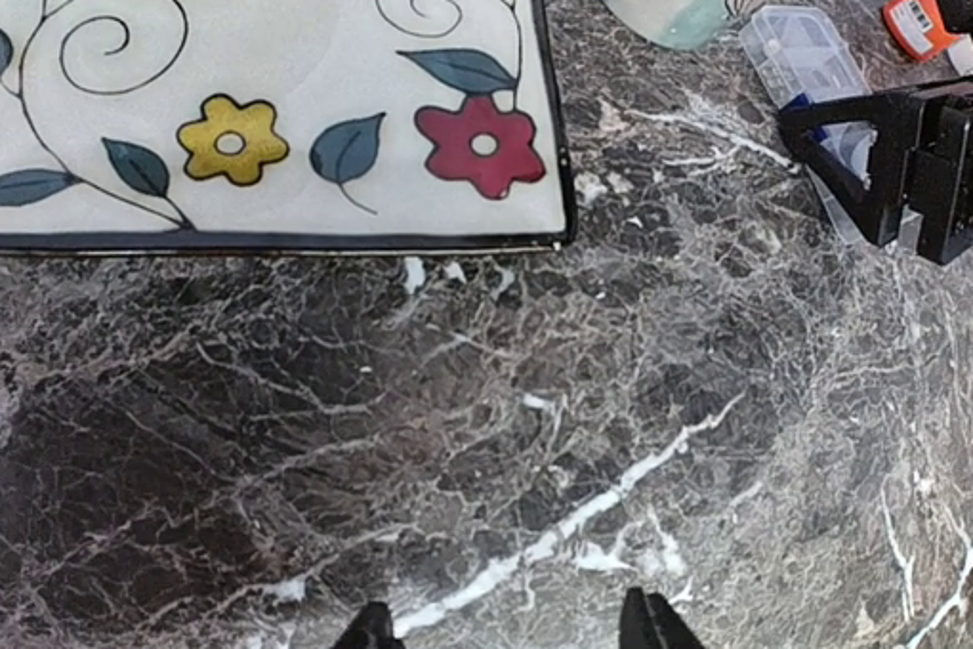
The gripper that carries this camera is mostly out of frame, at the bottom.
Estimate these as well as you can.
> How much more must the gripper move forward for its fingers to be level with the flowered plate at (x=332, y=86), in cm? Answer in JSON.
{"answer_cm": 14.7}
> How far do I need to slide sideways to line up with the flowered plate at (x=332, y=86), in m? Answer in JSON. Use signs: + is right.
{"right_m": -0.058}
